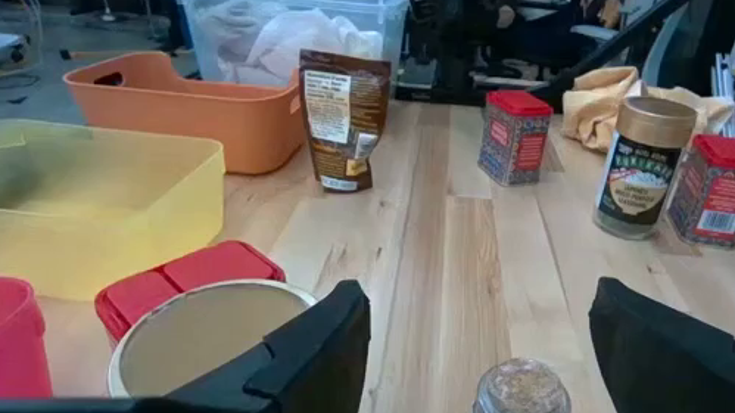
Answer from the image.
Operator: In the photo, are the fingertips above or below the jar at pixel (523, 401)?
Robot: above
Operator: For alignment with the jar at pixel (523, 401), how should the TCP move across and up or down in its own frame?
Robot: 0.026 meters to the right; 0.081 meters down
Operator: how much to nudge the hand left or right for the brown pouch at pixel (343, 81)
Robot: 0.091 meters to the left
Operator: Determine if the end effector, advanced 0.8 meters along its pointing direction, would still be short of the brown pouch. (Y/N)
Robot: N
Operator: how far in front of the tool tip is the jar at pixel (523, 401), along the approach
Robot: ~0.062 meters
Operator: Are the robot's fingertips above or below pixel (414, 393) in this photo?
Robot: above
